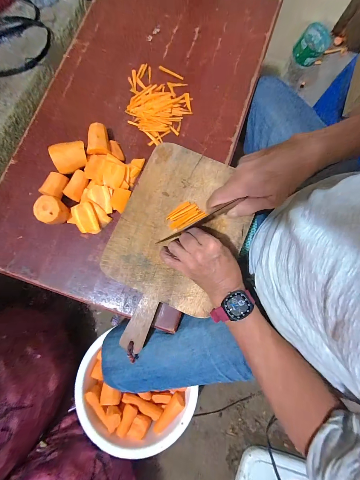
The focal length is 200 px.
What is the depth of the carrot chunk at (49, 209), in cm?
38.5
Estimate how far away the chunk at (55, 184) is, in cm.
40.3
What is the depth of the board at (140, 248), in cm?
38.3
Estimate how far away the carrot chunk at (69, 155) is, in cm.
40.2
